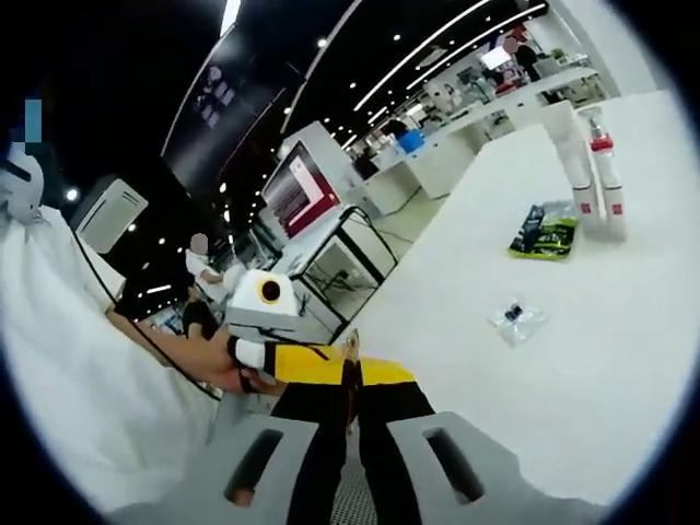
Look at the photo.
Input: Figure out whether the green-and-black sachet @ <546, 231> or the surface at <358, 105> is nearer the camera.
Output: The green-and-black sachet @ <546, 231>.
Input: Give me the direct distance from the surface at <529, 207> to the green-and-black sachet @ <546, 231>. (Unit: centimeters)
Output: 10.9 cm.
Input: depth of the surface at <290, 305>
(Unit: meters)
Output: 0.245 m.
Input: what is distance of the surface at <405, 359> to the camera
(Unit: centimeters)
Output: 32.0 cm.
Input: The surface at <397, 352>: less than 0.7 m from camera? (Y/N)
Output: Y.
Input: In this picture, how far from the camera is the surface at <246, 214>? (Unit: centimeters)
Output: 469.3 cm.
